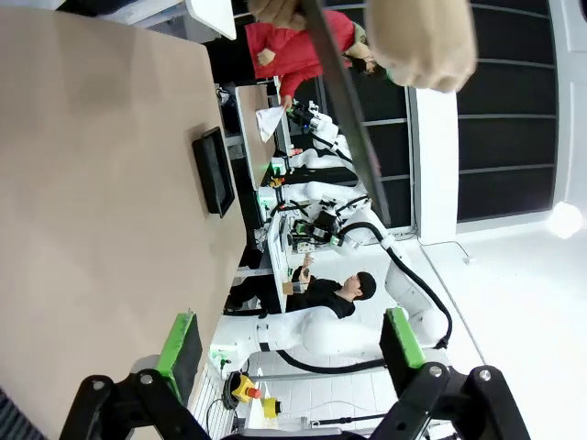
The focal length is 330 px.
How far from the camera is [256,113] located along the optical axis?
6.694ft

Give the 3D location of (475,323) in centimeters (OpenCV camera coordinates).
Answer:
(205.2, 110.5, 324.9)

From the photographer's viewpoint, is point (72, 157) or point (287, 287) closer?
point (72, 157)

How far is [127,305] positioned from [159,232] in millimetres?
140

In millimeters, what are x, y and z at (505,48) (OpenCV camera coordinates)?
(3103, -2582, 3653)

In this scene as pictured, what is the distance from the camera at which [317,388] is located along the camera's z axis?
2933mm

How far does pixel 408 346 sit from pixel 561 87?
237.03 inches

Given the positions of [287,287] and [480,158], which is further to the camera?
[480,158]

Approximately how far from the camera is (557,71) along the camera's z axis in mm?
3689

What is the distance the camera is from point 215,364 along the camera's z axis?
2.976 ft

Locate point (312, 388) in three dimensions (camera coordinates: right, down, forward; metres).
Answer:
(0.184, 1.572, 2.942)

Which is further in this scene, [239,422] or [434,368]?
[239,422]

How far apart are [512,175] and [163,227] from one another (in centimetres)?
562.9

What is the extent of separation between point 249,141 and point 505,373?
3.056m

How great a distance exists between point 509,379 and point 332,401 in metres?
1.729

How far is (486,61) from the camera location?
149.72 inches

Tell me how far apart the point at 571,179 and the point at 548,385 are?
12.157ft

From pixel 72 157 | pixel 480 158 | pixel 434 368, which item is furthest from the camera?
pixel 480 158

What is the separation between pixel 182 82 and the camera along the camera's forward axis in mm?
613

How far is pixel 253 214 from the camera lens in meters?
1.894

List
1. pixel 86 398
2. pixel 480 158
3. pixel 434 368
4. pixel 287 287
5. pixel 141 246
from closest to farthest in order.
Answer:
1. pixel 86 398
2. pixel 434 368
3. pixel 141 246
4. pixel 287 287
5. pixel 480 158

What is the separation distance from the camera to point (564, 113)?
386.0 centimetres

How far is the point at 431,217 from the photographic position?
4761 mm
